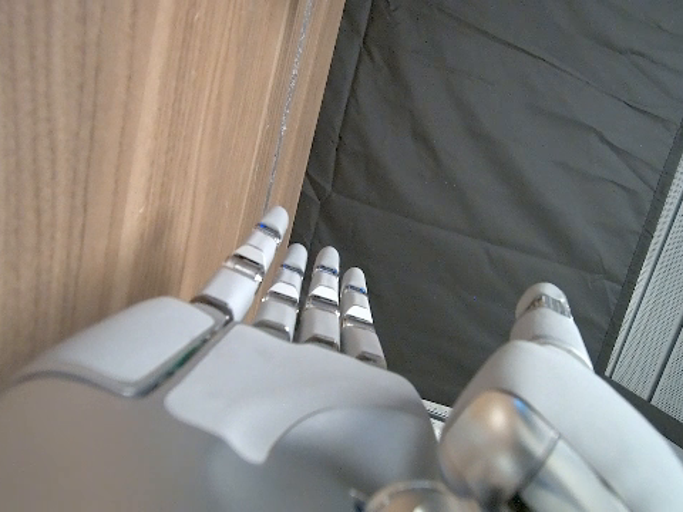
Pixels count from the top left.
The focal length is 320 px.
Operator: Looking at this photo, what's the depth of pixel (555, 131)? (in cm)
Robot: 68.4
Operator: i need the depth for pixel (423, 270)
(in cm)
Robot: 70.4
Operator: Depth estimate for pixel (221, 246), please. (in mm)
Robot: 299
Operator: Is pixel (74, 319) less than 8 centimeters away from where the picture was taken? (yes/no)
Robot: no
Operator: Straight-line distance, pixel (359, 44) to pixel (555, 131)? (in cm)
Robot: 46.2
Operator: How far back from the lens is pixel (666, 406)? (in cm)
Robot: 117.2
